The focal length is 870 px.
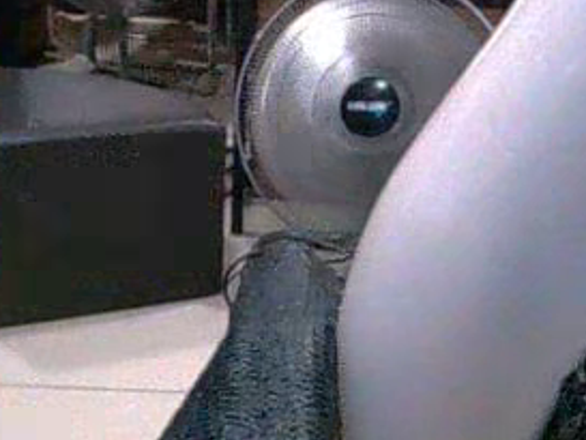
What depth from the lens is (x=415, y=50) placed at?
1.22 m

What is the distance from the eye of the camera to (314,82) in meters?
1.24

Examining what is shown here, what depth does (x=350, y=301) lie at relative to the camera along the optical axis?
7.7cm

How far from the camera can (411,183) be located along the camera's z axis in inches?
2.93

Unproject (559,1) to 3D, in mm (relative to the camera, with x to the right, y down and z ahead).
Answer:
(20, -17, 65)

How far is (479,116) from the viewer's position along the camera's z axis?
68mm

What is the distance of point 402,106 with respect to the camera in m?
1.21

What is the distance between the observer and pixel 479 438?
0.07 meters

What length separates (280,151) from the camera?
1.26 metres

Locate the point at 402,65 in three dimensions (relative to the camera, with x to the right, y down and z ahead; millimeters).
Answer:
(155, -219, 1221)

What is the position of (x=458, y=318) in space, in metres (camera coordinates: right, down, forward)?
(0.013, 0.007, 0.065)

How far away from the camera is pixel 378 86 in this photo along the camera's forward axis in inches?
47.33
